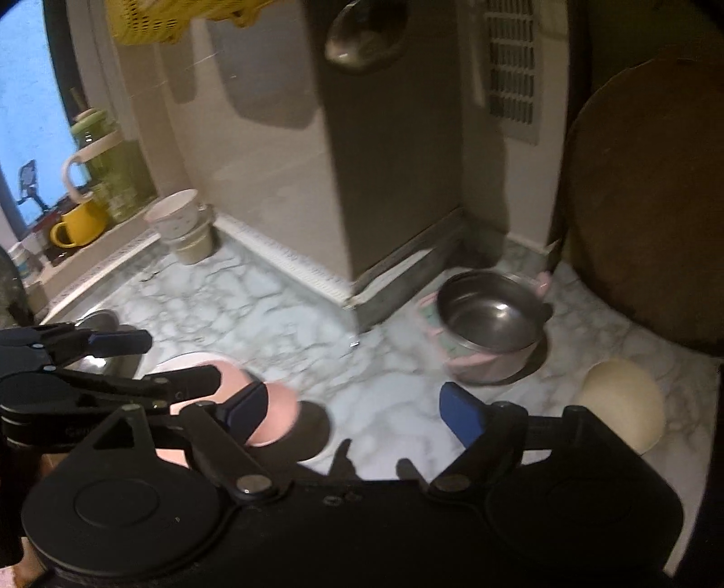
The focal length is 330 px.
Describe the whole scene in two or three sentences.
A black gripper with blue-tipped fingers reaches over a kitchen counter in a corner by a window. On the counter are a metal pot, pink dishes, a cream bowl and some stacked cups, with a large round brown board leaning at the right. A green jug and a yellow mug stand on the window ledge, and a yellow basket hangs above.
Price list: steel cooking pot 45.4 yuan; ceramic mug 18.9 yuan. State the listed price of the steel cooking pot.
45.4 yuan
Point (532, 359) — depth?
36.7 cm
the depth at the cream bowl at pixel (620, 407)?
28.1 cm
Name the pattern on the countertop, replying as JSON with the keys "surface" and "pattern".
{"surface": "countertop", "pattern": "marbled"}
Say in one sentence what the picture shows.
The picture shows a robot gripper's view of a kitchen counter with bowls, cups and a metal pot on it.
Give the depth of point (198, 529) relative to the camera.
4.1 cm
How much farther into the scene does the green jug at pixel (109, 172) lie than the point at pixel (489, 321)?
13.6 cm
